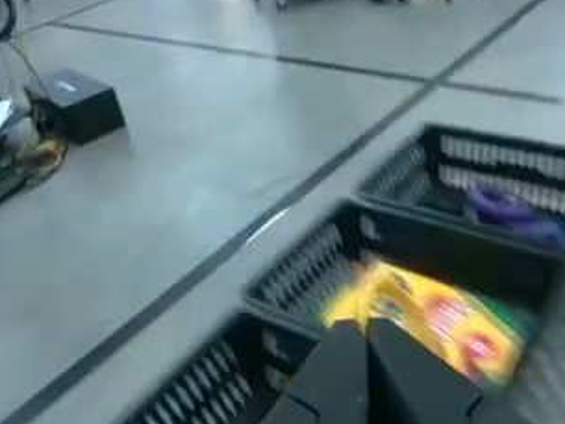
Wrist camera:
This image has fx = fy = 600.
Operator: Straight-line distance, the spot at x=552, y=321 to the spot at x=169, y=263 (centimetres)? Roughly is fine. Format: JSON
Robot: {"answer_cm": 195}
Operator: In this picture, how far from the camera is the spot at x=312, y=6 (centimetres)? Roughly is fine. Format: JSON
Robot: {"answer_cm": 450}
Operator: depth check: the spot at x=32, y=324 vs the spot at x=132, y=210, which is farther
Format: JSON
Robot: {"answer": "spot at x=132, y=210"}
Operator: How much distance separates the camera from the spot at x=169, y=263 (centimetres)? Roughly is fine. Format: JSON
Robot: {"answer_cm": 219}
